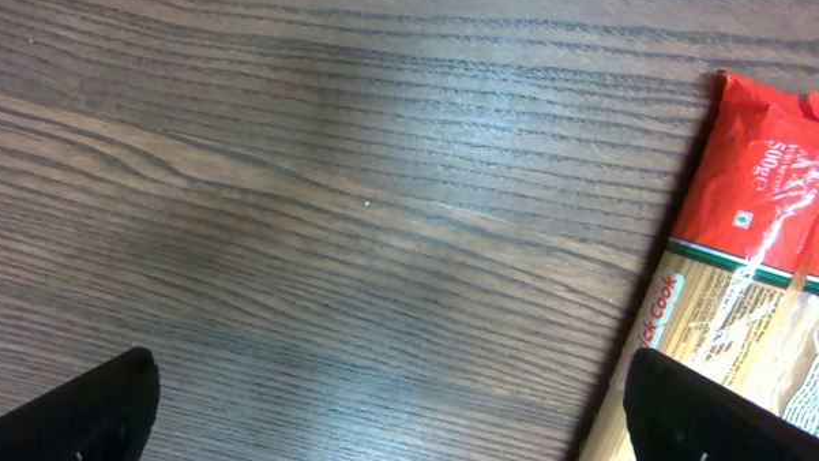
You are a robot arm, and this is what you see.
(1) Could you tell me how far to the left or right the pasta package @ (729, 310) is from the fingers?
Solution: 5.2 inches right
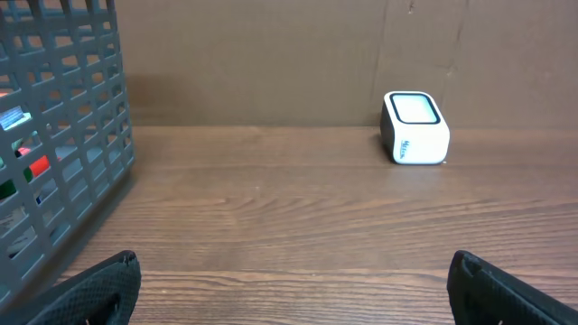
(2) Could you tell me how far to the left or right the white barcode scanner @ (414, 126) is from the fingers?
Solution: 7.8 inches right
